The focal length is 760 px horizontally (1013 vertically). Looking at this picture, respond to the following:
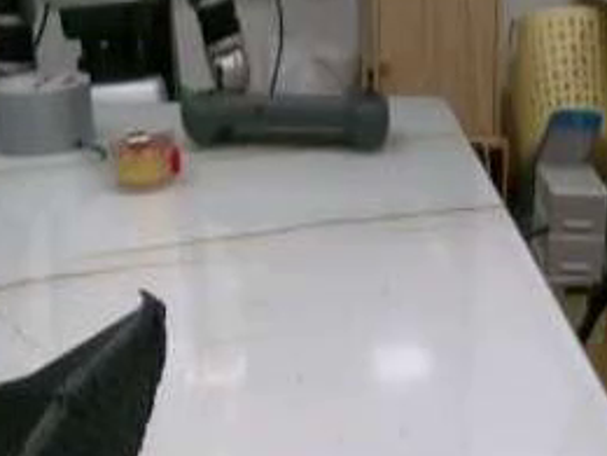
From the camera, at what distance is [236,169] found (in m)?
0.735

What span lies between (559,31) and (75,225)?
1.889 m

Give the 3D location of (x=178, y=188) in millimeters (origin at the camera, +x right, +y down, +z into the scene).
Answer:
(-109, -25, 696)

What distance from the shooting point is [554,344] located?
418mm

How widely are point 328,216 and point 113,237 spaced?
165mm

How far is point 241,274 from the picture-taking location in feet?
1.738

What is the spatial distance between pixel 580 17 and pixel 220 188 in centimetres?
182.0

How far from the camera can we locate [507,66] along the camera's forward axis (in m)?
2.392

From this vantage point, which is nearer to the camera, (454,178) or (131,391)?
(131,391)

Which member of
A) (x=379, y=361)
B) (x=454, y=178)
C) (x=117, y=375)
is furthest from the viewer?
(x=454, y=178)

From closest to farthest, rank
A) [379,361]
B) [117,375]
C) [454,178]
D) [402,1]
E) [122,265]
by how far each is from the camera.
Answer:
[117,375] < [379,361] < [122,265] < [454,178] < [402,1]

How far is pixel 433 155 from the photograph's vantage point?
747 millimetres

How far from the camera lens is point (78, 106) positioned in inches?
32.27

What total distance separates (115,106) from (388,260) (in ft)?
2.013

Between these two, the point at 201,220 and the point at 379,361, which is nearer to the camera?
the point at 379,361

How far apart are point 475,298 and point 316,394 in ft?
0.448

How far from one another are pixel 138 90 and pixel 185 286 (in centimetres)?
58.9

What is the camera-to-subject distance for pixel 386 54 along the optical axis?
7.366 ft

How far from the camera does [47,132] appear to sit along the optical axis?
80.1cm

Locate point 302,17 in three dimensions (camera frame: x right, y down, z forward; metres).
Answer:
(0.004, -0.507, 2.505)

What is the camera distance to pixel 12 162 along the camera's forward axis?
783mm

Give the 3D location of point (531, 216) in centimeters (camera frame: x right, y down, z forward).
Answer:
(69.5, -3.0, 223.6)

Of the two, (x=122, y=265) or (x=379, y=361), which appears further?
(x=122, y=265)
